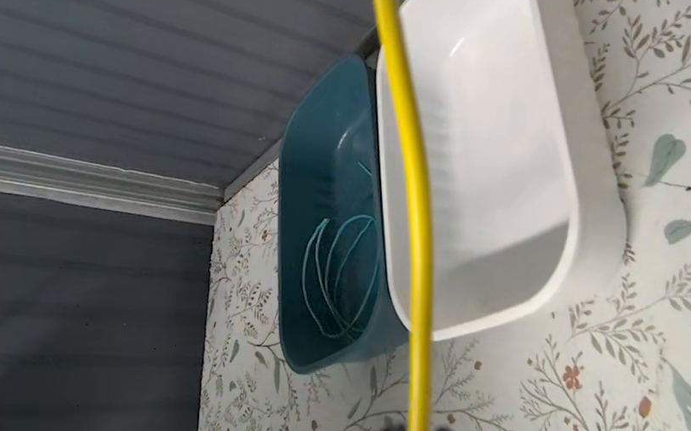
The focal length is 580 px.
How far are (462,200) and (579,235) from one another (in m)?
0.167

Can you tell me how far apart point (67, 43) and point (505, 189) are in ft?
1.601

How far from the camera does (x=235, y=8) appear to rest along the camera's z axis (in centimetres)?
57.4

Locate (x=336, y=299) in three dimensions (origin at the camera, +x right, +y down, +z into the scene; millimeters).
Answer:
(-5, 70, 556)

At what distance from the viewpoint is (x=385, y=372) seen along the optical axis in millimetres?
502

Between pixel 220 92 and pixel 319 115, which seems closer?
pixel 319 115

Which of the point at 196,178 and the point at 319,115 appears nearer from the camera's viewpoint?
the point at 319,115

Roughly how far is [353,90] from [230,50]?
0.556ft

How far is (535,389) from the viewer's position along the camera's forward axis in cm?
36.4

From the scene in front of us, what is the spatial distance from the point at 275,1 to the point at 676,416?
47.2 cm

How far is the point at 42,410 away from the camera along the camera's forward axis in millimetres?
822

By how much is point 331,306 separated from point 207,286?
468 millimetres

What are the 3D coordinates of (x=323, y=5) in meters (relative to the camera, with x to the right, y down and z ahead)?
(-0.021, -0.201, 0.569)

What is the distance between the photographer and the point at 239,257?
83.0 cm

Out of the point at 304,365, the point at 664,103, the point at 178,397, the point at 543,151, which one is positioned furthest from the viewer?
the point at 178,397

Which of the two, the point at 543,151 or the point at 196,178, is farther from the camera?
the point at 196,178

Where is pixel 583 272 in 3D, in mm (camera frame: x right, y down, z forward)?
(124, 27, 290)

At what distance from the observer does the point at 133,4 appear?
572 millimetres

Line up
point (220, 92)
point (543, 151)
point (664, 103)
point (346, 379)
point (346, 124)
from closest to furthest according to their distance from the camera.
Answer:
point (664, 103) < point (543, 151) < point (346, 379) < point (346, 124) < point (220, 92)

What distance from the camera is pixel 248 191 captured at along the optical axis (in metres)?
0.847

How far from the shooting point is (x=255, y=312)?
0.750 meters

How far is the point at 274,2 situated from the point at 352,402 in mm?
362

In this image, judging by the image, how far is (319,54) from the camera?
648mm
